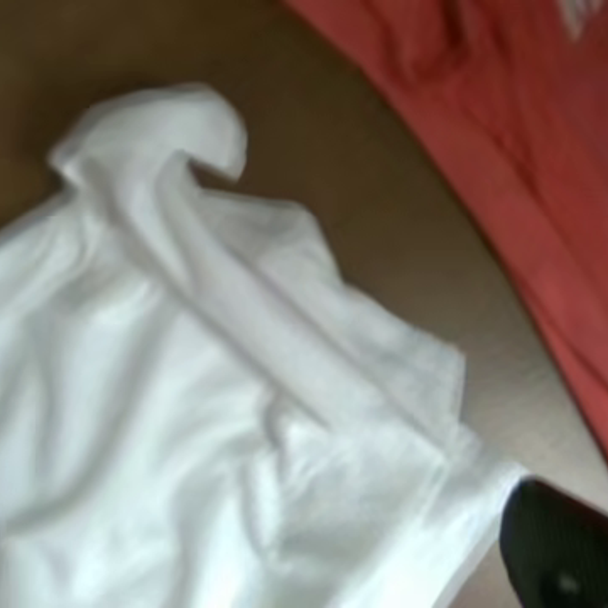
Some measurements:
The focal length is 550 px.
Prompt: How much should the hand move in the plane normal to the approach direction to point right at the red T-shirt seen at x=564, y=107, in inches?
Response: 7.6 in right, then 1.6 in up

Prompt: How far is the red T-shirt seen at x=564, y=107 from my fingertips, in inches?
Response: 13.5 in

